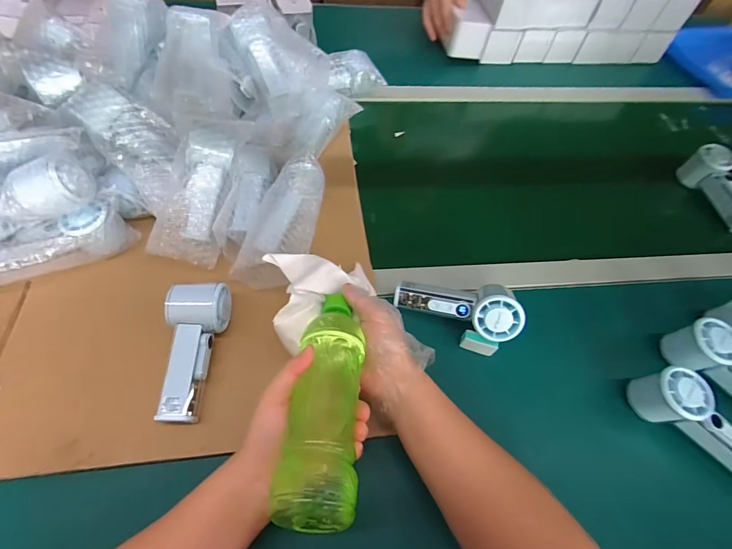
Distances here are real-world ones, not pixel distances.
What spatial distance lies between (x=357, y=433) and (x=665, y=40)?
1.03m

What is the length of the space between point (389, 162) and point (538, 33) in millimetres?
675

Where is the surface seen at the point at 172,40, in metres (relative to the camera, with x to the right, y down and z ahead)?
(-0.271, -0.327, 0.522)

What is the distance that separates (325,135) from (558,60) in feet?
1.96

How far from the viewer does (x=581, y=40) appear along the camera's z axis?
827mm

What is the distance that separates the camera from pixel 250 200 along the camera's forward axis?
1.680 feet

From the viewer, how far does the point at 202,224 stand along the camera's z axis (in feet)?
1.55

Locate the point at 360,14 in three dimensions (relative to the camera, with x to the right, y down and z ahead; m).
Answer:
(-0.016, -0.655, 0.953)

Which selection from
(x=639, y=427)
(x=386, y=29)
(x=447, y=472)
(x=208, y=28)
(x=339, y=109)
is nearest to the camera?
(x=447, y=472)

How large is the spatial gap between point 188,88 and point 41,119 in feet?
0.59

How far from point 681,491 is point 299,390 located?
46.3cm

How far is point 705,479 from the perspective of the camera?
447mm

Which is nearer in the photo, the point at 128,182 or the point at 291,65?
the point at 128,182

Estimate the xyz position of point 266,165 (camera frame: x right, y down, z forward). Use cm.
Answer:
(-14.5, -15.9, 54.7)

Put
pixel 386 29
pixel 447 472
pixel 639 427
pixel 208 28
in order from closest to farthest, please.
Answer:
pixel 447 472
pixel 639 427
pixel 208 28
pixel 386 29

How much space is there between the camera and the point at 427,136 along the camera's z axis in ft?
4.28

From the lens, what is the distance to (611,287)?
63.4cm

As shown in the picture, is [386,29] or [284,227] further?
[386,29]

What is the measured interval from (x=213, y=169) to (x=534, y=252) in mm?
1075

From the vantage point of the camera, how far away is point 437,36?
824 millimetres

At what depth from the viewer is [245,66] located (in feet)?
1.94

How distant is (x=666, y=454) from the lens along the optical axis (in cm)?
45.2
